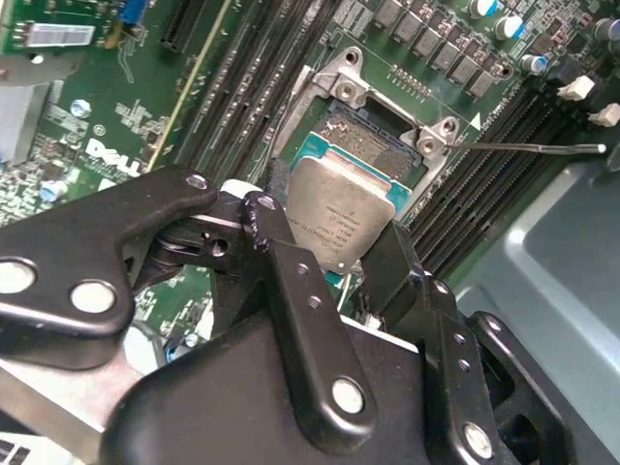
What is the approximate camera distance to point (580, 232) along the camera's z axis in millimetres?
173

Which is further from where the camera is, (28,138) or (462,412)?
(28,138)

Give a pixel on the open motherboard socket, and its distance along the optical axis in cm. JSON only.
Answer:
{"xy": [373, 120], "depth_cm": 17.8}

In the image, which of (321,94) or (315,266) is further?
(321,94)

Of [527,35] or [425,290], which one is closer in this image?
[425,290]

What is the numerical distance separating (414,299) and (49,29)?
13.6cm

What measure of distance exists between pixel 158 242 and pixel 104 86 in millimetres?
115

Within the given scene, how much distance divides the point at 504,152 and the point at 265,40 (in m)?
0.125

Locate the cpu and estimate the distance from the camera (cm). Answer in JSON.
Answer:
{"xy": [341, 207], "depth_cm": 14.4}

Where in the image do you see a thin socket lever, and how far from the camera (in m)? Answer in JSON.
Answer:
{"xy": [533, 147], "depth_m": 0.135}

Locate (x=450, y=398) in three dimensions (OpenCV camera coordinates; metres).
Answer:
(0.027, 0.032, 0.072)

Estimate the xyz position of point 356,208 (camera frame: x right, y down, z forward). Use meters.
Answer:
(0.018, -0.008, 0.144)

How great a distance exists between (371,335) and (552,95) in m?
0.145

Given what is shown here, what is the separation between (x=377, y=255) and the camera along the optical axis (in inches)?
5.77

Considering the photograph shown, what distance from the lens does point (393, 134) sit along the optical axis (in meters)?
0.181

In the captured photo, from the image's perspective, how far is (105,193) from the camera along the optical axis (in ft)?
0.267

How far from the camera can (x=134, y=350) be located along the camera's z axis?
254 millimetres

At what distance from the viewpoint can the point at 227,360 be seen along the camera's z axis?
64 mm

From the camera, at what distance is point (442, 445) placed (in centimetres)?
6.5

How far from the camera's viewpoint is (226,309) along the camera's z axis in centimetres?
10.2
